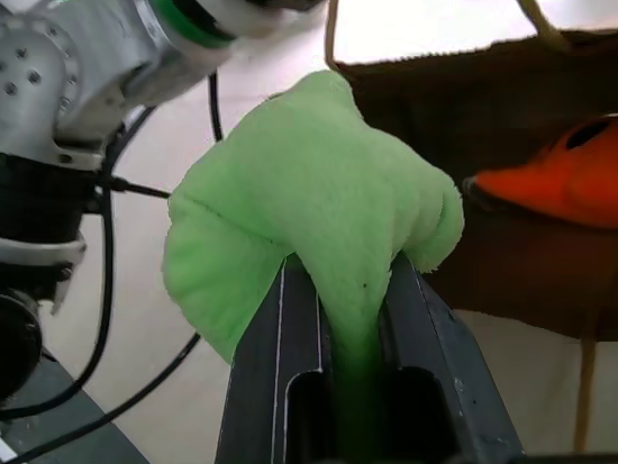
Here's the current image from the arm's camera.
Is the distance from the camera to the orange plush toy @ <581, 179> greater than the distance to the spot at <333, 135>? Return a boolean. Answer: true
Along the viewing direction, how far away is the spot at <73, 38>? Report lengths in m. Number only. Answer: 0.188
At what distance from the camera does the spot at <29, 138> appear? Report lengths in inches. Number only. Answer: 7.6
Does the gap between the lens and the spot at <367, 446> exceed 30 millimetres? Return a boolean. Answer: true
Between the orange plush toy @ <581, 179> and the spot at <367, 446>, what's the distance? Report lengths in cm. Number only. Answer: 19.2
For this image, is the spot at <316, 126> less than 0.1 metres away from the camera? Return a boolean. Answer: true
